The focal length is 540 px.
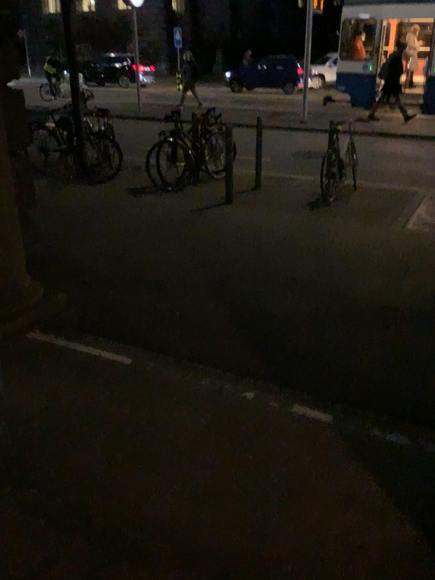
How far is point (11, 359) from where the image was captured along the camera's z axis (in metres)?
2.85

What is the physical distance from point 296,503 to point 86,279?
2.81m

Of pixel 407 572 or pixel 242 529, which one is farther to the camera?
pixel 242 529

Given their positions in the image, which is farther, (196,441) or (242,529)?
(196,441)

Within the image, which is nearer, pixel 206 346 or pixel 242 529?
pixel 242 529

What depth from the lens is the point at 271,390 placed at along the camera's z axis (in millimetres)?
2697

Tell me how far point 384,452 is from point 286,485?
46 centimetres

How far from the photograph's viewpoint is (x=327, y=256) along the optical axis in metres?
4.90

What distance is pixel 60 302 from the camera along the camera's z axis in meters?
3.43

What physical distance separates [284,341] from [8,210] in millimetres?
1787

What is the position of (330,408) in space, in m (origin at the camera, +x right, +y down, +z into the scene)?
(0.53, 0.56, 2.58)

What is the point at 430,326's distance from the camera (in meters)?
3.65

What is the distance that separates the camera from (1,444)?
7.31 feet

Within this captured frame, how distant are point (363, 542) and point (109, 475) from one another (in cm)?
94

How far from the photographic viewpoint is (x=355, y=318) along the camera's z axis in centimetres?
373

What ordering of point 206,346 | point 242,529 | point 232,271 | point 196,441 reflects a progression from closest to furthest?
1. point 242,529
2. point 196,441
3. point 206,346
4. point 232,271

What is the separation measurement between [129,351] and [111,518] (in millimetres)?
1208

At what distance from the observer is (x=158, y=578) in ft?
5.47

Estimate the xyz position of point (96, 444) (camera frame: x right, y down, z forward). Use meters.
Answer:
(-0.50, 0.63, 2.24)

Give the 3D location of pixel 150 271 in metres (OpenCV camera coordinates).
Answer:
(-0.55, -0.15, 4.48)

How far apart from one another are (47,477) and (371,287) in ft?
9.70

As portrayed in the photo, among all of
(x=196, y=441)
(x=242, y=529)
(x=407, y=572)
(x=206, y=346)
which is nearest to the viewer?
(x=407, y=572)

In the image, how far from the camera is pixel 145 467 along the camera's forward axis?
2115mm
